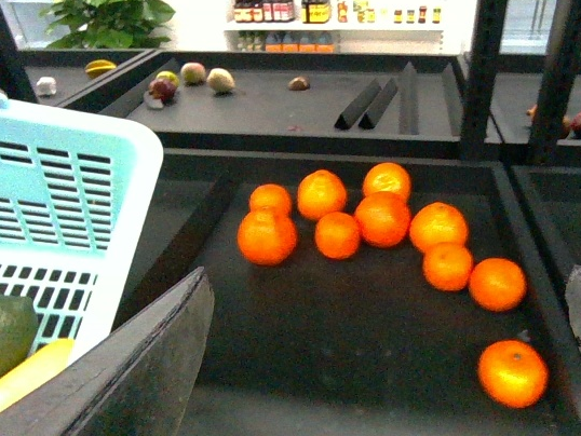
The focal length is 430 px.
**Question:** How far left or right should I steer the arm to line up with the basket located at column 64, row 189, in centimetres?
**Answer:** Left by 27 cm

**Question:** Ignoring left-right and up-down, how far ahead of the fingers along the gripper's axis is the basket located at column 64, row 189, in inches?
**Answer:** 10 in

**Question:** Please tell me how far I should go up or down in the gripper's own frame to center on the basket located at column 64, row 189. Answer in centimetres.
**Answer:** Down by 13 cm

